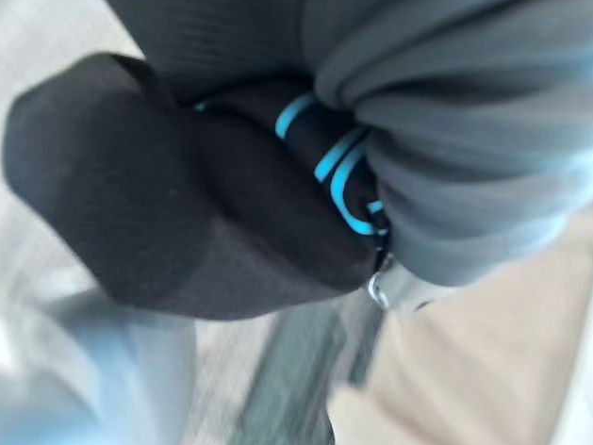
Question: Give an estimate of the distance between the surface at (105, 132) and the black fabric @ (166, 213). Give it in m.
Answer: 0.027 m

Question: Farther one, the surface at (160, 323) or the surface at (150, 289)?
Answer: The surface at (160, 323)

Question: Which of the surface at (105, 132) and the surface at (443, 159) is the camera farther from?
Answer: The surface at (105, 132)

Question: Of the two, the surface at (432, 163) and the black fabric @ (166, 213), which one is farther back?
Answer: The black fabric @ (166, 213)

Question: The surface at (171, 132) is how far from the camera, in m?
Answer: 0.079 m

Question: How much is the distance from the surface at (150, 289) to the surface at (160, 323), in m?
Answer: 0.044 m

